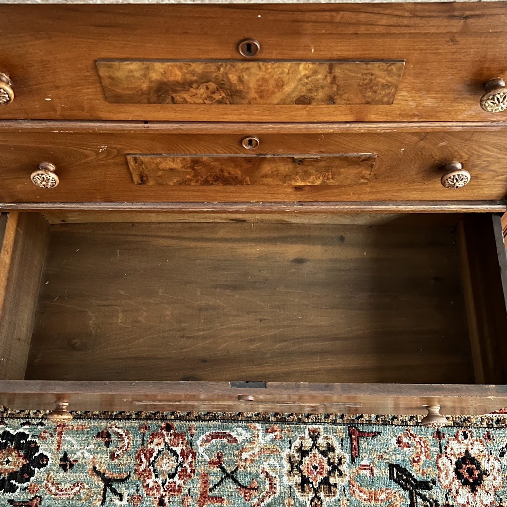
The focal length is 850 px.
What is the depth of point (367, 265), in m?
1.673
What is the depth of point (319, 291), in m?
1.655
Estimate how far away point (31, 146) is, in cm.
135.5
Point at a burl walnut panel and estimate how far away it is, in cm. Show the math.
Position in the image: (251, 82)
Endpoints: (101, 82), (398, 82)
Apparent size = 398 - 101 = 297 px
Actual size ~ 43.0 cm
Depth = focal length * actual size / apparent size = 850 * 43.0 / 297 = 123.1 cm
